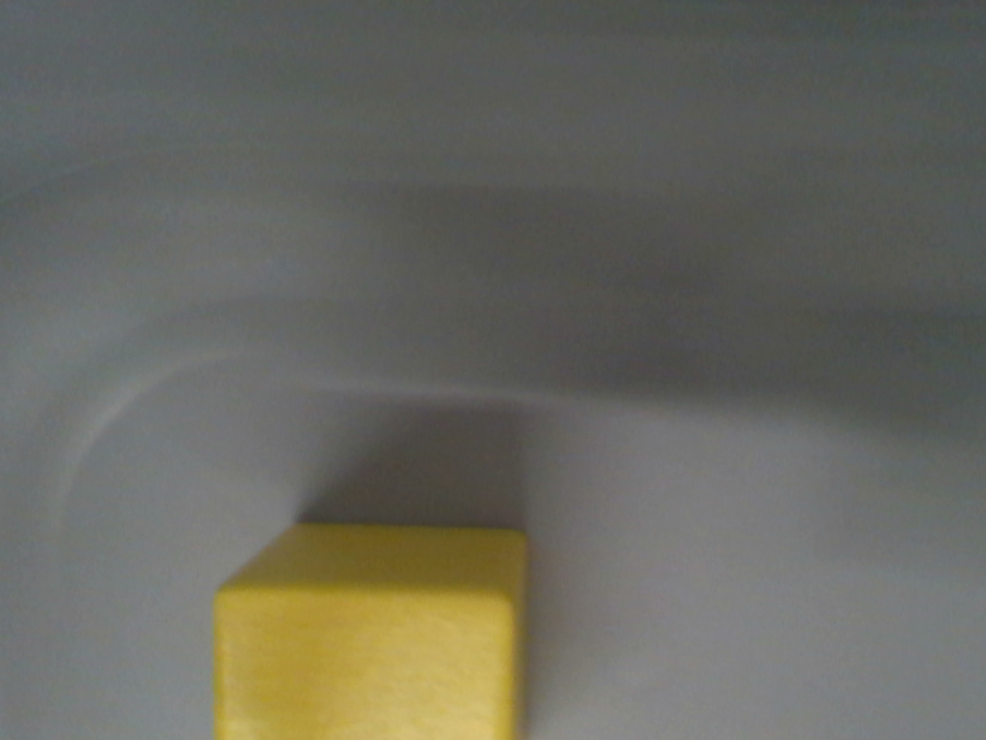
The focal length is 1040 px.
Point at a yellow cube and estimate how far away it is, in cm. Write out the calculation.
Position in the image: (367, 643)
Edges: (216, 668), (519, 668)
Size in pixels = 519 − 216 = 303 px
True size ≈ 4.4 cm
Distance from the camera = focal length × true size / size in pixels = 1040 × 4.4 / 303 = 15.1 cm
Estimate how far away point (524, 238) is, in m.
0.194
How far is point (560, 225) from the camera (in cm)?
19.4
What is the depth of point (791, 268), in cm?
19.2
